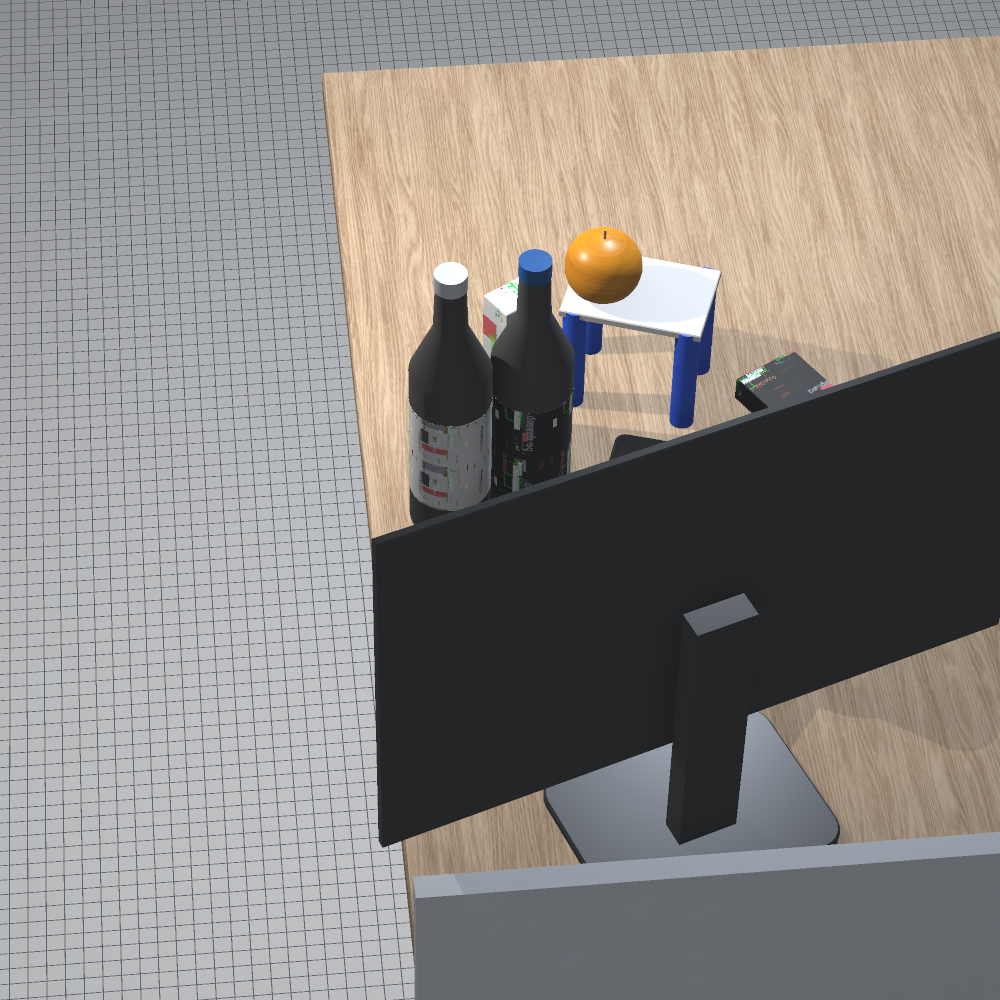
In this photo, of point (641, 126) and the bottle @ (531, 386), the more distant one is point (641, 126).
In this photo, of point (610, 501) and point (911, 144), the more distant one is point (911, 144).
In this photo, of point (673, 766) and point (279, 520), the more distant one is point (279, 520).
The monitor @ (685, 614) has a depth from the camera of 8.3 ft.
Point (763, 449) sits 8.0 ft from the camera.
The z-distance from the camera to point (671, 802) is 8.8 ft.
